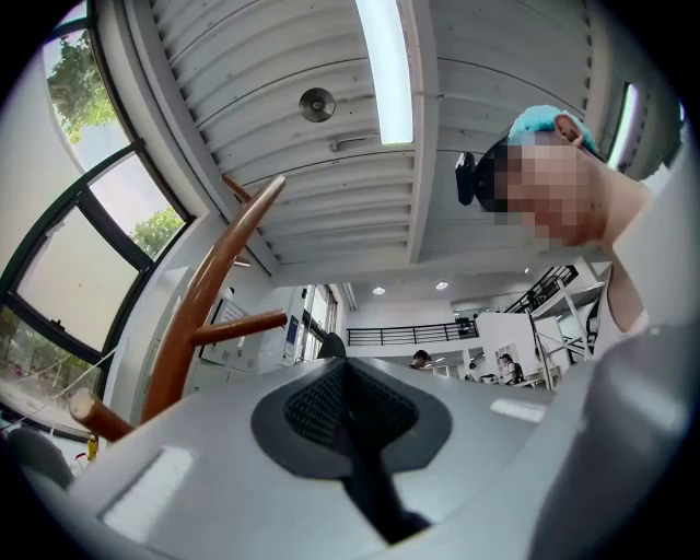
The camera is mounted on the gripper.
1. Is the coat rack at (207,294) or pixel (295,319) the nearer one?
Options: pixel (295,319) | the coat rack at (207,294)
the coat rack at (207,294)
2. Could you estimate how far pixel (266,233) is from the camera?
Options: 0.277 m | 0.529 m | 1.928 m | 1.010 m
1.928 m
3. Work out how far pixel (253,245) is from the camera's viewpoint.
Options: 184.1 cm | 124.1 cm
184.1 cm
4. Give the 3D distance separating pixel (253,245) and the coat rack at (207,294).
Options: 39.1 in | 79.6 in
79.6 in
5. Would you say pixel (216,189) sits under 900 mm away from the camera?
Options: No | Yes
No
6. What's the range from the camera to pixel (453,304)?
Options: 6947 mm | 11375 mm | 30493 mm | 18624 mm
6947 mm
